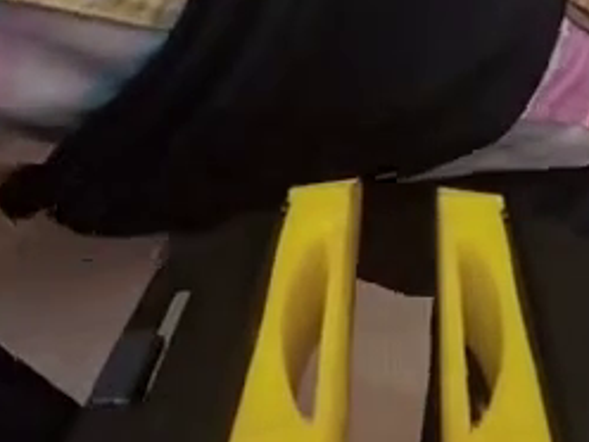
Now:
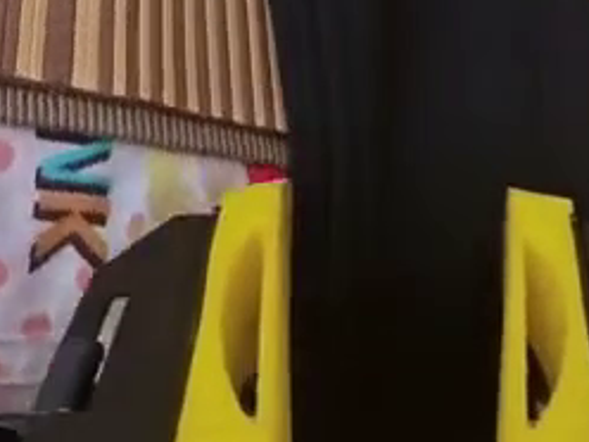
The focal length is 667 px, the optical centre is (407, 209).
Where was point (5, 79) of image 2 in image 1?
out of view
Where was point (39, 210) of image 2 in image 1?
out of view
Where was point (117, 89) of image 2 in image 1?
out of view
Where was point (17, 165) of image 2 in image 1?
out of view
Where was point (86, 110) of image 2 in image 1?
out of view
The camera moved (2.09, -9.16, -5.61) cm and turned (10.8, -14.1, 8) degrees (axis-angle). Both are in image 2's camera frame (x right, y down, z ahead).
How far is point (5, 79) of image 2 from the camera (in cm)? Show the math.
In image 1: out of view, so can't triangulate
Depth ~ 20.9 cm
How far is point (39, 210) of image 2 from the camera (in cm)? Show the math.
In image 1: out of view, so can't triangulate
Depth ~ 21.9 cm
